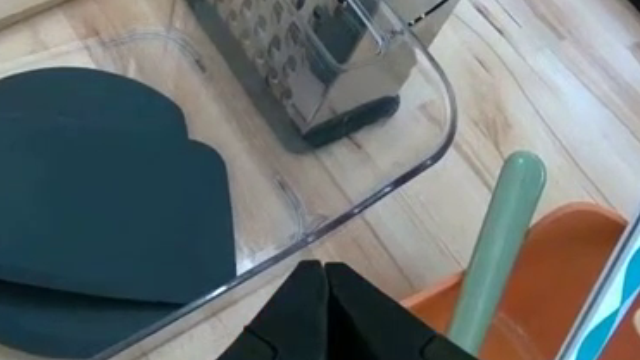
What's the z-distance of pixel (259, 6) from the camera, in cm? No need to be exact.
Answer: Seen from the camera, pixel (259, 6) lies at a depth of 26cm.
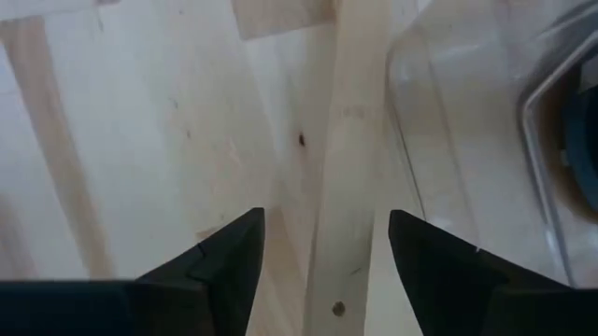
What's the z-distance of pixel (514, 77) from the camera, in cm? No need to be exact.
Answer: Seen from the camera, pixel (514, 77) lies at a depth of 16cm.
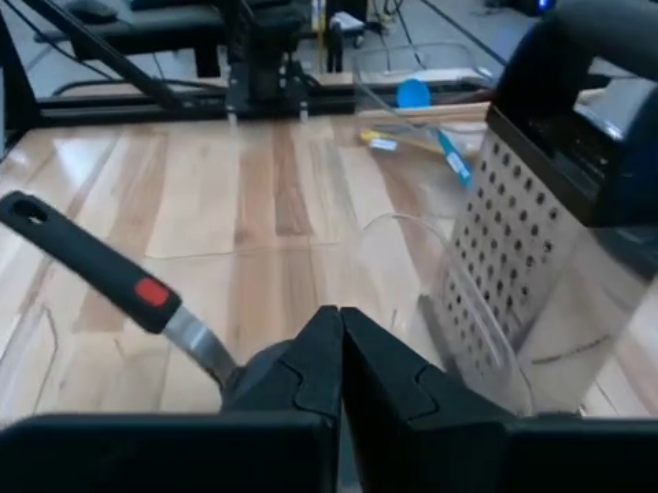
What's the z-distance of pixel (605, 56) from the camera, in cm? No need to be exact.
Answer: Seen from the camera, pixel (605, 56) lies at a depth of 21cm.
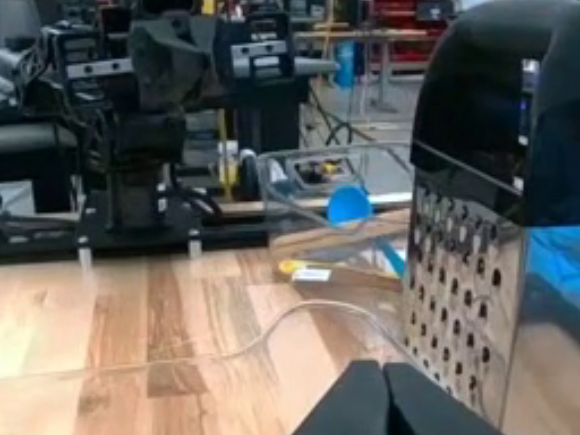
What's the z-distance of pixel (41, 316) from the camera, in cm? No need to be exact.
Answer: Seen from the camera, pixel (41, 316) lies at a depth of 60cm.
